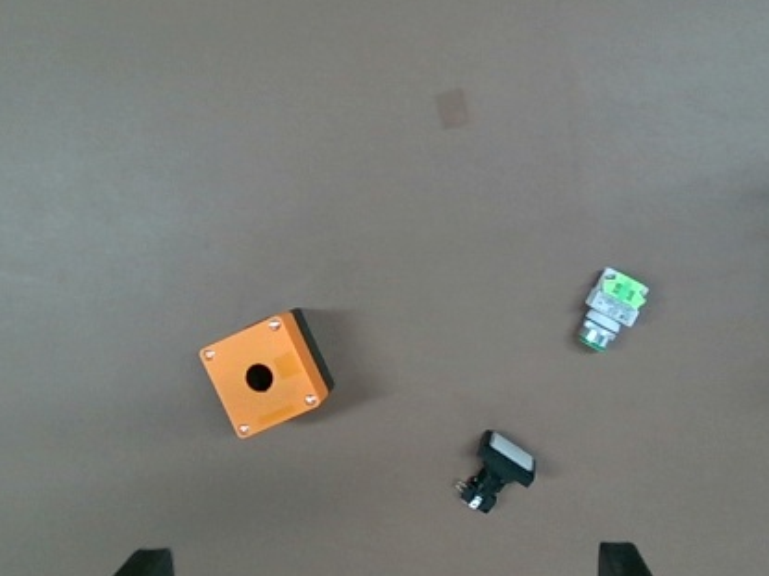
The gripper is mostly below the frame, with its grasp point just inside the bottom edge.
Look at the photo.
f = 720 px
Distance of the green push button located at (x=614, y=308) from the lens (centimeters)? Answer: 56.9 centimeters.
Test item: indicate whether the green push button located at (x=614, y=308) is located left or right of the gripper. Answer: Right.
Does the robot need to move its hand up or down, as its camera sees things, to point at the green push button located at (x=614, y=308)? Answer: Up.
